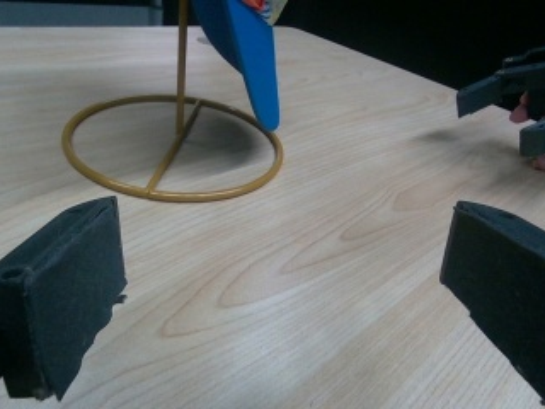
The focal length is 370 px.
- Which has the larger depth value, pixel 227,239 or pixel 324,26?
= pixel 324,26
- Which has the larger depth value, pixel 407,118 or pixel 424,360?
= pixel 407,118
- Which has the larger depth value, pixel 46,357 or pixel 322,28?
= pixel 322,28
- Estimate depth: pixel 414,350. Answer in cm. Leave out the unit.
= 16.7
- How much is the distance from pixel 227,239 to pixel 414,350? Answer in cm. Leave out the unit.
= 10.4
